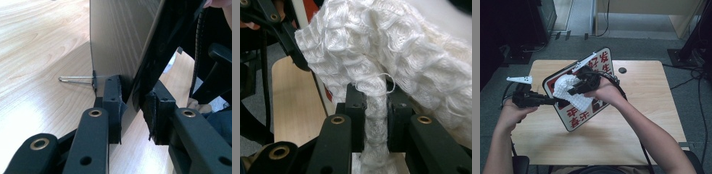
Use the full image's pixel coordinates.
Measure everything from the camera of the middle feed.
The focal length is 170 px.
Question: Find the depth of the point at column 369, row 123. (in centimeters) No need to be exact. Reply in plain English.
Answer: The point at column 369, row 123 lies at roughly 9 cm from the camera.

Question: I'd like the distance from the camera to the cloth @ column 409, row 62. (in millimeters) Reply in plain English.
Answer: The estimated depth of the cloth @ column 409, row 62 from the camera is 78 mm.

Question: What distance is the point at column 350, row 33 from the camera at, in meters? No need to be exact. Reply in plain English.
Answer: Looking through the camera, the point at column 350, row 33 is about 0.08 m away.

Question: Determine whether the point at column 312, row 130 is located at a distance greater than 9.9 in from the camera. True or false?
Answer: true

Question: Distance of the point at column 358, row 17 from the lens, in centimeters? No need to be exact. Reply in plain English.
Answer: The point at column 358, row 17 has a depth from the camera of 8 cm.

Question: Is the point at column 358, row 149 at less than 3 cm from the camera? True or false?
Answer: false

